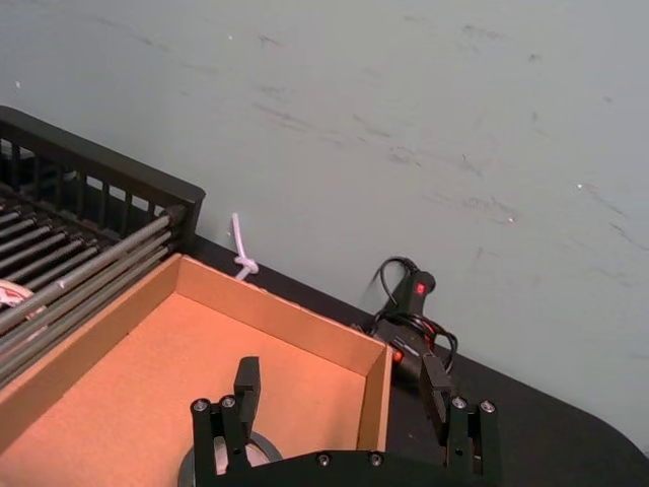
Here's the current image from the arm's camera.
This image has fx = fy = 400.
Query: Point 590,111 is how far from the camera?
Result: 328 millimeters.
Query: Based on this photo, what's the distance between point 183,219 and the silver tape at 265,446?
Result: That's roughly 190 millimeters.
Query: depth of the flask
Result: The camera can't see the flask from here.
